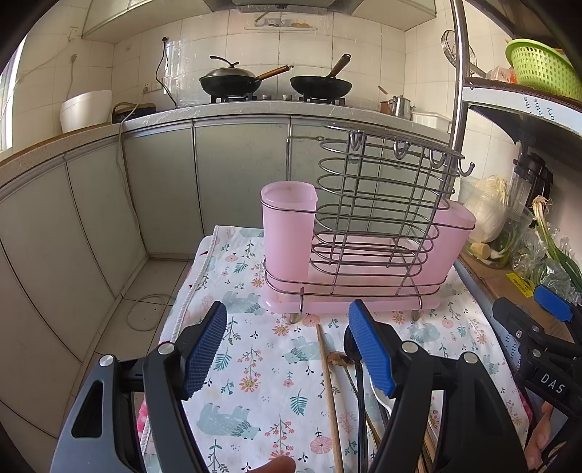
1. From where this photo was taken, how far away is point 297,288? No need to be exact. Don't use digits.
twenty-eight centimetres
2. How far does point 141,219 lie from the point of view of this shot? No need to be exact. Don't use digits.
ninety-five centimetres
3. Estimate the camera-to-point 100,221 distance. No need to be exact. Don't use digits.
sixty-seven centimetres
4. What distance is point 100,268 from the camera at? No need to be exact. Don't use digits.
sixty-eight centimetres
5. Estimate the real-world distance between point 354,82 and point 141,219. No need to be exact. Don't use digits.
one hundred forty-six centimetres
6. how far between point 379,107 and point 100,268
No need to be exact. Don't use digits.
one hundred seventy-five centimetres
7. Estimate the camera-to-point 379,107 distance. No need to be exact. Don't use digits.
one hundred sixteen centimetres
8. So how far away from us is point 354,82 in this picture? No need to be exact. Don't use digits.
one hundred eight centimetres
